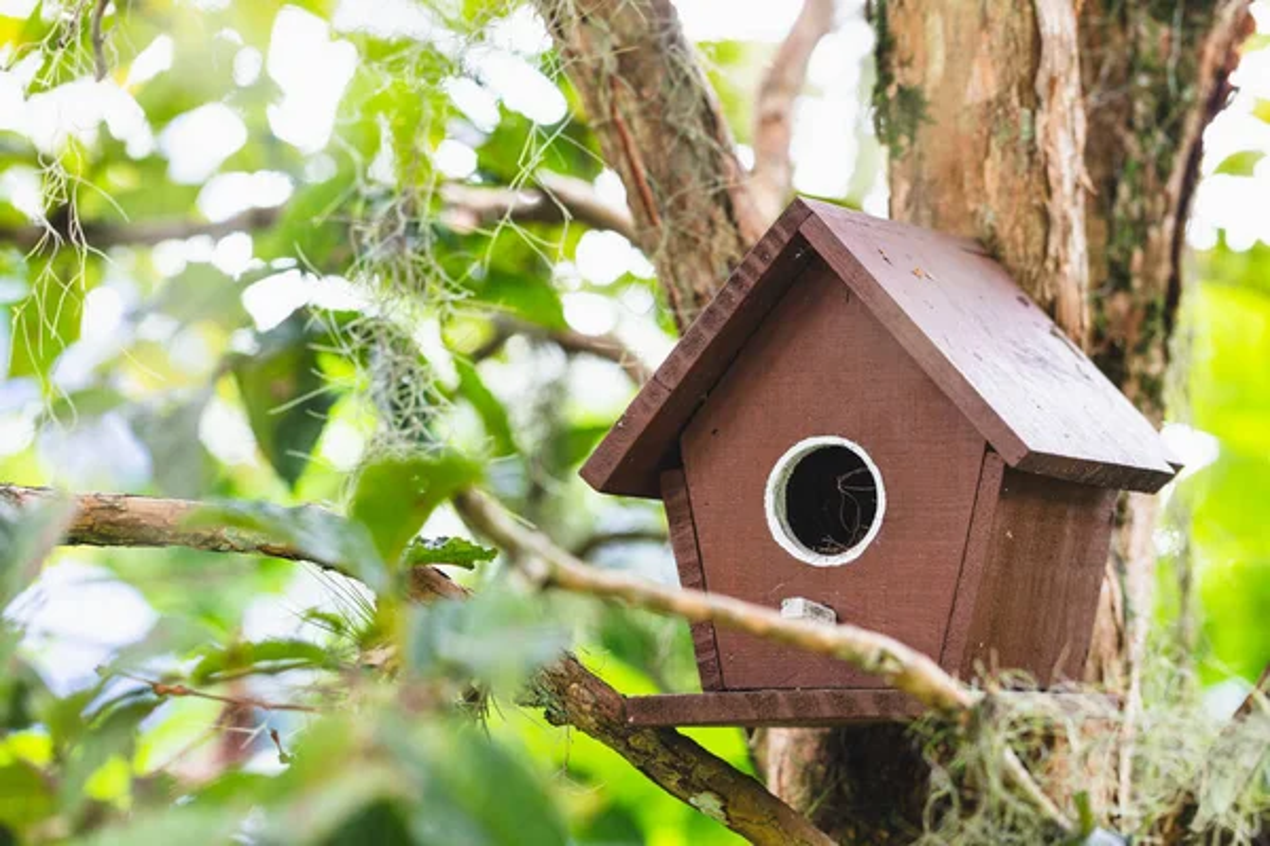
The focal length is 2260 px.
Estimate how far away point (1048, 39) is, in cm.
98.9
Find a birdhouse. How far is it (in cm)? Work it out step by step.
Location: (879, 468)
Edge pixels: (591, 485), (1158, 443)
Size in pixels = √((1158 - 591)² + (485 - 443)²) = 569 px
Physical size ≈ 22.4 cm
Depth = focal length · physical size / size in pixels = 2260 · 22.4 / 569 = 89.0 cm
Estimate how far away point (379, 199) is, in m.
1.18
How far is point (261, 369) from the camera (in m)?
1.17
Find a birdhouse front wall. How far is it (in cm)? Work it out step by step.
Location: (828, 498)
Edge pixels: (824, 265), (832, 684)
Size in pixels = √((832 - 824)² + (684 - 265)²) = 419 px
Physical size ≈ 16.6 cm
Depth = focal length · physical size / size in pixels = 2260 · 16.6 / 419 = 89.5 cm
